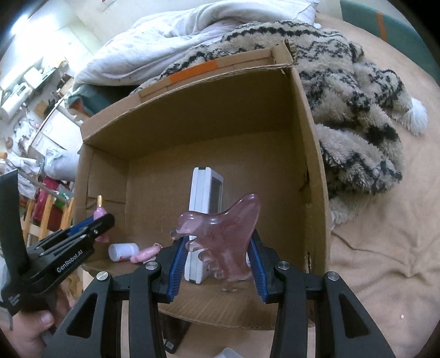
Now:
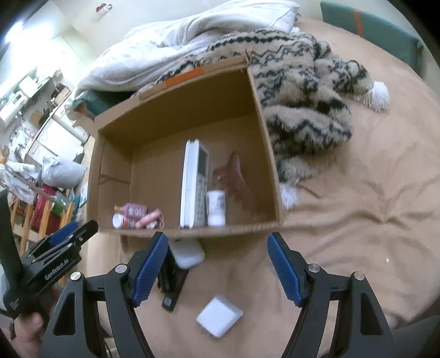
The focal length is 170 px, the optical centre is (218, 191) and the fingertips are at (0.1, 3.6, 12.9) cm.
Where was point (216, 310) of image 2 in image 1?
out of view
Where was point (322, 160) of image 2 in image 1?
[361, 201]
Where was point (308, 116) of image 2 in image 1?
[358, 146]
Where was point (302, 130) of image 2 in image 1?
[351, 167]
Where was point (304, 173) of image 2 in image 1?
[341, 220]
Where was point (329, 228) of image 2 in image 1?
[358, 288]
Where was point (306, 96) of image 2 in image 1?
[354, 115]
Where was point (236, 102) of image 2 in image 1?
[264, 113]
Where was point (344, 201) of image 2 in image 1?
[378, 256]
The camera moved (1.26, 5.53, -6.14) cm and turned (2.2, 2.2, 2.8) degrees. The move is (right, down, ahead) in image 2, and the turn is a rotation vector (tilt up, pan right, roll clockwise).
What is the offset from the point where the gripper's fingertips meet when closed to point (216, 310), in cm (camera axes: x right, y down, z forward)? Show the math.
Same point in image 1: out of view, so can't triangulate
Depth ≈ 16.4 cm
Right of the camera ≈ -0.3 cm
Down from the camera ≈ 14.1 cm
Offset = (right, down, depth) - fingertips = (-0.3, 14.1, 16.4) - (0.1, 3.6, 12.9) = (-0.4, 10.5, 3.5) cm
If I closed now, would that point be between the fingertips? no
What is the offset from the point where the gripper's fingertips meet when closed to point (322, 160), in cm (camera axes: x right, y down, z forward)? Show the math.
Same point in image 1: (361, 201)
Lens distortion: too large to triangulate
Depth ≈ 21.8 cm
Right of the camera ≈ 15.5 cm
Down from the camera ≈ -4.6 cm
Offset = (right, down, depth) - fingertips = (15.5, -4.6, 21.8) - (0.1, 3.6, 12.9) = (15.4, -8.2, 8.9) cm
If I closed now, would that point be between the fingertips? no
